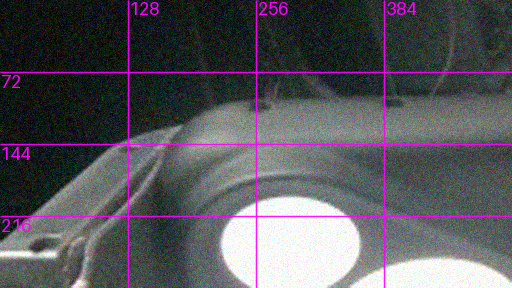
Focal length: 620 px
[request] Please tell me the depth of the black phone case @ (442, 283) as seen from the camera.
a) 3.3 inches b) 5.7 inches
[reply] a)
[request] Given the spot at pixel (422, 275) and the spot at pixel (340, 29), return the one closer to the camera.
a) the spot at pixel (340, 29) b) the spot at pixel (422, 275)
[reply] b)
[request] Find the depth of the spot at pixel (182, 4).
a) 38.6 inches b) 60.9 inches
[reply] b)
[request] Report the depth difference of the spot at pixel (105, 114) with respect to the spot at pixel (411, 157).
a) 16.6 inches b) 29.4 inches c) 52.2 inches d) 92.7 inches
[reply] c)
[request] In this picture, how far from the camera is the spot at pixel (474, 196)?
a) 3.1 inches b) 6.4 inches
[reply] a)
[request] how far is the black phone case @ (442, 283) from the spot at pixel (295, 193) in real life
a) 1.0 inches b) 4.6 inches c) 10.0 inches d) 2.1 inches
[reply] a)
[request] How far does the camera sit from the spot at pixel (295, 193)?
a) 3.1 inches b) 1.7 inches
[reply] a)
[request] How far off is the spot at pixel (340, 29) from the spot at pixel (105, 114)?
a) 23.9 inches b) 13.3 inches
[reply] a)
